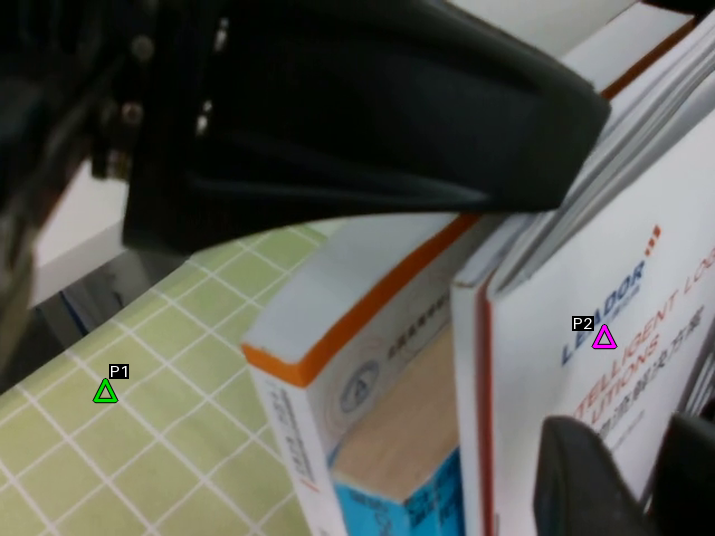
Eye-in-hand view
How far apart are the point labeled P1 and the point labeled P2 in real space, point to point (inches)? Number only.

16.4

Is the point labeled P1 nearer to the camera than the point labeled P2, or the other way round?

point labeled P2

